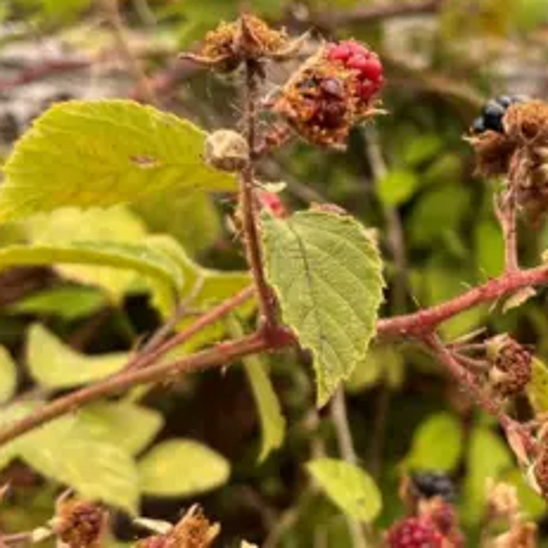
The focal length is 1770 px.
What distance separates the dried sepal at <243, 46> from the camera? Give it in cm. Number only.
28.6
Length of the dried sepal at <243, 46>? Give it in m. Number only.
0.020
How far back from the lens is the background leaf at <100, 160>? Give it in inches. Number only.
12.6
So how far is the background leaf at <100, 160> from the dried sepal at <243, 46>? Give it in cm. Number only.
4.8
